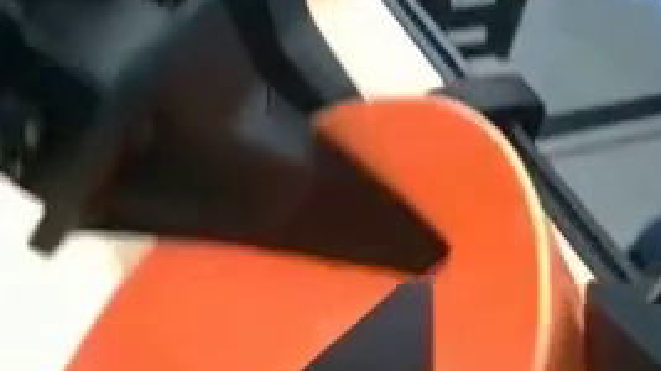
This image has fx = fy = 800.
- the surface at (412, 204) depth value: 16.2 cm.
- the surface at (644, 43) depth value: 202.6 cm.
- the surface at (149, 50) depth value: 13.4 cm.
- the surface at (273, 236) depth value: 16.8 cm.
